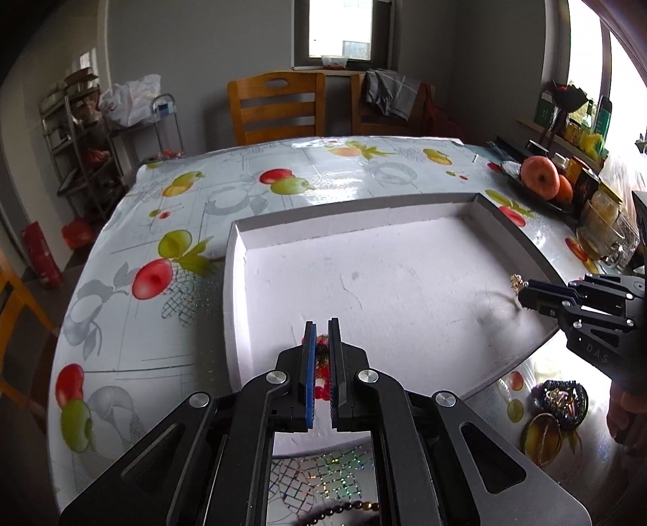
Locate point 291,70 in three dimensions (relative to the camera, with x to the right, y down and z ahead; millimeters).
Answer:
(-152, -941, 909)

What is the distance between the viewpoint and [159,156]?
2.574 ft

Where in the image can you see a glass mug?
(602, 238)

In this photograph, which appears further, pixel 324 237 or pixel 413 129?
pixel 413 129

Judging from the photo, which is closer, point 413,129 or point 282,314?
point 282,314

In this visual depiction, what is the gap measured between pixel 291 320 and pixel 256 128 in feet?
3.516

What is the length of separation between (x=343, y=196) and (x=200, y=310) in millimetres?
223

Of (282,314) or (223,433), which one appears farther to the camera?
(282,314)

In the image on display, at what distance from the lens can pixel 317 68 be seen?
941 millimetres

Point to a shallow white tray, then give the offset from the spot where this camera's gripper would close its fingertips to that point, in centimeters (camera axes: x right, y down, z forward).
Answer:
(238, 259), offset (-7.4, -4.2, 7.8)

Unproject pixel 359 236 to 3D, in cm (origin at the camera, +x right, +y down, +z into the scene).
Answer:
(3.7, -3.2, 25.4)

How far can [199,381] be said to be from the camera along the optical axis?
5.84 inches

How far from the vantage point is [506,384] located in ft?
0.465

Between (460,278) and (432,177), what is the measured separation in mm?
239

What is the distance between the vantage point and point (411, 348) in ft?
0.556

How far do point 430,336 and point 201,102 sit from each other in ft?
4.198

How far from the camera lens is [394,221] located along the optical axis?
0.870 ft

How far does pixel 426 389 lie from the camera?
0.146 metres

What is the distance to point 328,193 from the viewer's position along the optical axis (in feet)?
1.051
